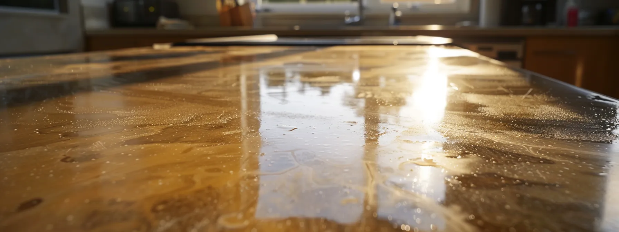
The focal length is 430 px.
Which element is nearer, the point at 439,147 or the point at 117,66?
the point at 439,147

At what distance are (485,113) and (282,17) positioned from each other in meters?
3.18

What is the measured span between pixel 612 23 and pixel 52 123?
11.0 feet

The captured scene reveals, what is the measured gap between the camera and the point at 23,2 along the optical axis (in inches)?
93.8

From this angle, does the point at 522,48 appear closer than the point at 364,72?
No

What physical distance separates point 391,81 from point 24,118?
0.36 m

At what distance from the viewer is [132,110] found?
32cm

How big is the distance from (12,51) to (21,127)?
2.61 meters

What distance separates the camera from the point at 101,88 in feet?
1.43

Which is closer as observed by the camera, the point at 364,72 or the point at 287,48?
the point at 364,72

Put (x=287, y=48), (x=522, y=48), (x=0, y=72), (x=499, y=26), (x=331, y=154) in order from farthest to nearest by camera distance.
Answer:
(x=499, y=26) > (x=522, y=48) > (x=287, y=48) > (x=0, y=72) > (x=331, y=154)

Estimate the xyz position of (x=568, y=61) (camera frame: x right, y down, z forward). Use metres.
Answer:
(1.52, -0.32, 2.53)

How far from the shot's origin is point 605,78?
2.53 meters

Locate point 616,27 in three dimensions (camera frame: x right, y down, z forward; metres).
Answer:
(1.87, -0.54, 2.63)

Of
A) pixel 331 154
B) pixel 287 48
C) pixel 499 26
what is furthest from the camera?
pixel 499 26

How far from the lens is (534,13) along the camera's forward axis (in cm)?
299

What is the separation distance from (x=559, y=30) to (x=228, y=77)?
2493 mm

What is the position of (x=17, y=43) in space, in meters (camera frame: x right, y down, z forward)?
(-1.62, -0.40, 2.40)

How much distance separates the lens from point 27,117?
0.96 ft

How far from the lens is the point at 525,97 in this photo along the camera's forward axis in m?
0.38

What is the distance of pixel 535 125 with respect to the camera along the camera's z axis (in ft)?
0.87

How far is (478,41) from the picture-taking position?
99.7 inches

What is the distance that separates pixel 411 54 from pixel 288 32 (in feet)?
5.92
